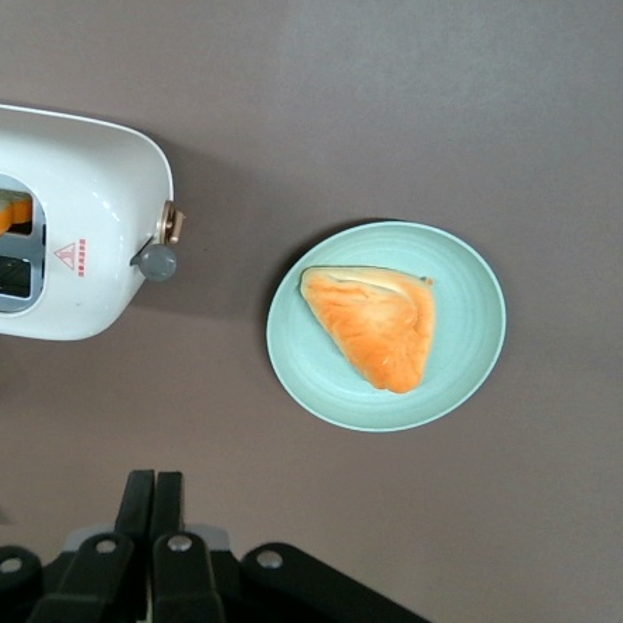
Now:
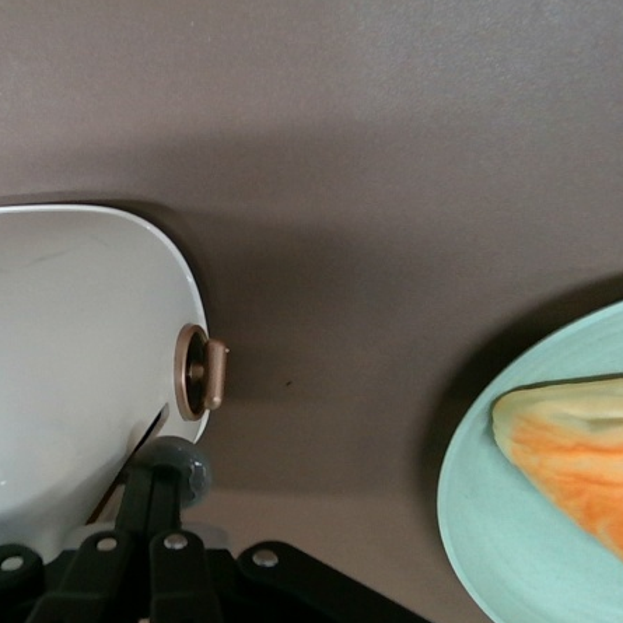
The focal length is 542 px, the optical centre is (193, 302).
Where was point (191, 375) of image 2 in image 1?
[166, 224]
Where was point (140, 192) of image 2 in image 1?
[150, 127]
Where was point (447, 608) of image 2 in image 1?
[261, 389]
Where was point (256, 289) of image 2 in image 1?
[200, 193]
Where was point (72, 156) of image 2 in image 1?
[115, 97]
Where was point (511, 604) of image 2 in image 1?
[292, 378]
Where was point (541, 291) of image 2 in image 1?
[332, 220]
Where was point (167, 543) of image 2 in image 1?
on the gripper
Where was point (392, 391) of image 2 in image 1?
[257, 261]
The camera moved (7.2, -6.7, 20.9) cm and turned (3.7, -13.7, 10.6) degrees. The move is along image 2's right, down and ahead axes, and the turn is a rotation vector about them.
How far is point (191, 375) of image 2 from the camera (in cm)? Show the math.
Same point in image 1: (166, 224)
Lens distortion: small
With the camera's turn undone = (166, 224) rotated by (-3.7, 13.7, -10.6) degrees = (285, 253)
Parallax in y = 253 − 375 = -122 px
Pixels from centre = 253 − 302 = -49 px
Depth = (focal length × move down − pixels from centre × move ahead) ÷ parallax = (542 × (-6.7) − (-49) × 20.9) ÷ (-122) = (-3631.4 − (-1024.1)) ÷ (-122) = -2607.3 ÷ (-122) = 21.4 cm
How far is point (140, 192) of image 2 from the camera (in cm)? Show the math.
Same point in image 1: (150, 127)
Lens distortion: small
With the camera's turn undone = (150, 127) rotated by (-3.7, 13.7, -10.6) degrees = (251, 163)
Parallax in x = 251 − 140 = 111 px
Pixels from centre = 251 − 193 = 58 px
Depth = (focal length × move right − pixels from centre × move ahead) ÷ parallax = (542 × 7.2 − 58 × 20.9) ÷ 111 = (3902.4 − 1212.2) ÷ 111 = 2690.2 ÷ 111 = 24.2 cm
